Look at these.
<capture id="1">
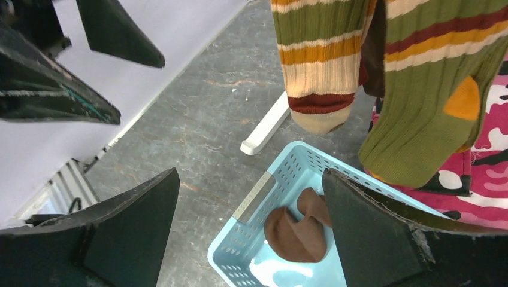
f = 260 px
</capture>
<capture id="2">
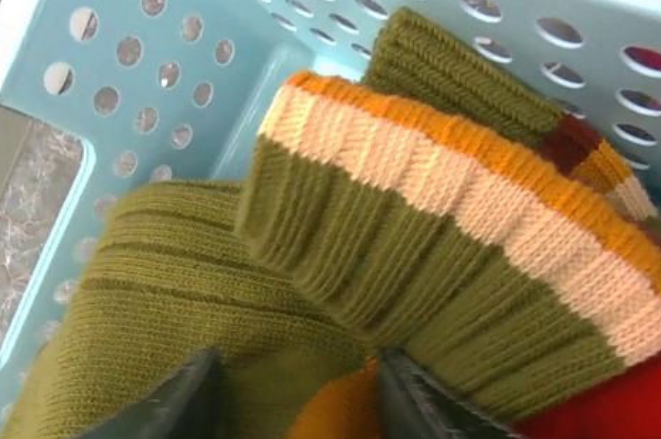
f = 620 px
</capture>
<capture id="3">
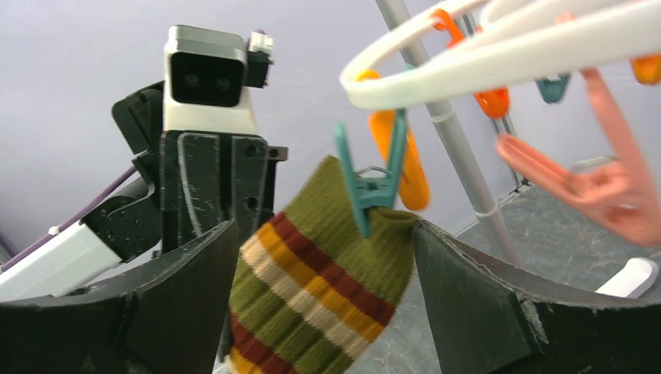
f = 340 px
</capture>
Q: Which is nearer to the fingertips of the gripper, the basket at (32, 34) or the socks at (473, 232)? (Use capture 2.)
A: The socks.
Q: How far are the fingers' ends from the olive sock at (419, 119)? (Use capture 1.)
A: Approx. 163 millimeters.
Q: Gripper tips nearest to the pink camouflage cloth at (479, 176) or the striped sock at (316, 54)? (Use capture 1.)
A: The striped sock.
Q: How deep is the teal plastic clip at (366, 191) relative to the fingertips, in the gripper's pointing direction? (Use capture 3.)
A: Approx. 8 millimeters.
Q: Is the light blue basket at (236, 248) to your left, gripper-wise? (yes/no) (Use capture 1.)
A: Yes.
